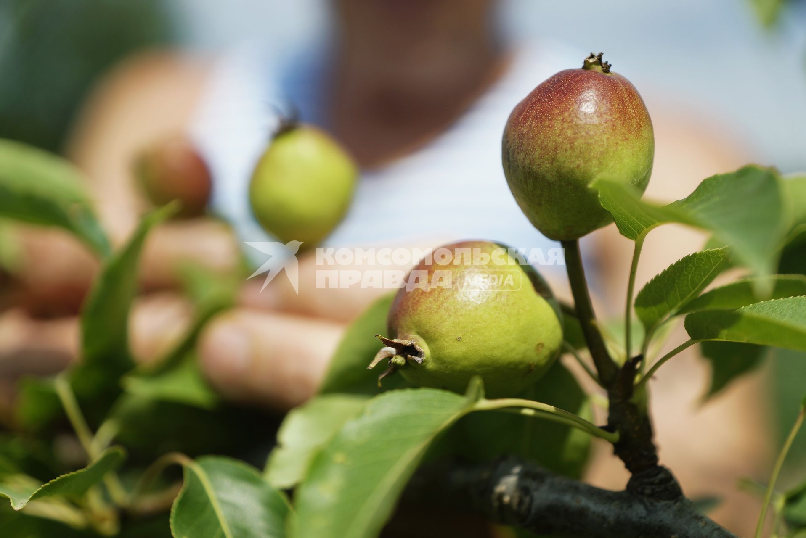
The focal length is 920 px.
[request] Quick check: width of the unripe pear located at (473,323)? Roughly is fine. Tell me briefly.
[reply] Approximately 4 cm.
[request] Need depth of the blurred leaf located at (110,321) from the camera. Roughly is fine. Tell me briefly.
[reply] 27 cm, roughly.
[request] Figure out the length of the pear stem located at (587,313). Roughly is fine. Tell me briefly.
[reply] It's 3 cm long.
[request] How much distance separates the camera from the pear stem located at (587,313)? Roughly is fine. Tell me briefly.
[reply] I'd say 19 cm.
